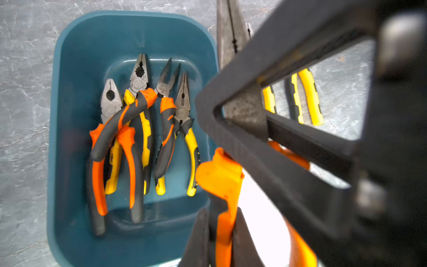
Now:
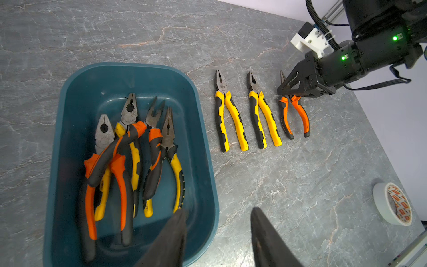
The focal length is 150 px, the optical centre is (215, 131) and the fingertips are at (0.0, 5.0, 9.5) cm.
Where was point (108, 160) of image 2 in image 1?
[113, 132]
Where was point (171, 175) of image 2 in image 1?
[185, 152]
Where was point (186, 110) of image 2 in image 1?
[204, 76]
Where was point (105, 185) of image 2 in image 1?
[116, 158]
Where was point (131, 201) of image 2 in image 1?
[141, 177]
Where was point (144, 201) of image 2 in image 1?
[156, 178]
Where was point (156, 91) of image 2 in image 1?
[171, 51]
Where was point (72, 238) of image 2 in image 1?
[79, 211]
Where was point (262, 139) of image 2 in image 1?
[297, 115]
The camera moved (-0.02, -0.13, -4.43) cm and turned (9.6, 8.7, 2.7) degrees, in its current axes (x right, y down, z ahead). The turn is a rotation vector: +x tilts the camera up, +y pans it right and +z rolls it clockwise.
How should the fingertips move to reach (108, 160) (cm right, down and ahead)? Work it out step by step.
Same point in image 1: (113, 132)
Lens distortion: small
With the camera's turn undone = (113, 132) rotated by (-9.6, -8.7, -2.7) degrees = (74, 165)
Disparity in x = 74 - 108 = -34 px
Pixels from centre = 74 - 215 = -141 px
Depth = (focal length · move right - pixels from centre · move ahead) / disparity = (150 · (-0.02) - (-141) · (-4.43)) / (-34) = (-3 - 624.63) / (-34) = -627.63 / (-34) = 18.5 cm
Right of the camera ≈ -13.2 cm
Down from the camera ≈ 3.4 cm
From the fingertips = (right, down, depth) - fingertips = (-13.2, 3.4, 18.5) - (0.0, 5.0, 9.5) = (-13.2, -1.6, 9.0) cm
Between the fingers? no
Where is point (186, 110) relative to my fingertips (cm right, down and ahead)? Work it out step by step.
Same point in image 1: (204, 76)
Lens distortion: small
With the camera's turn undone = (204, 76) rotated by (-9.6, -8.7, -2.7) degrees = (180, 103)
Disparity in y = 103 - 110 = -7 px, too small to triangulate
Estimated depth ≈ 27.0 cm
Right of the camera ≈ -5.2 cm
Down from the camera ≈ -3.5 cm
From the fingertips = (right, down, depth) - fingertips = (-5.2, -3.5, 27.0) - (0.0, 5.0, 9.5) = (-5.2, -8.5, 17.5) cm
Between the fingers? no
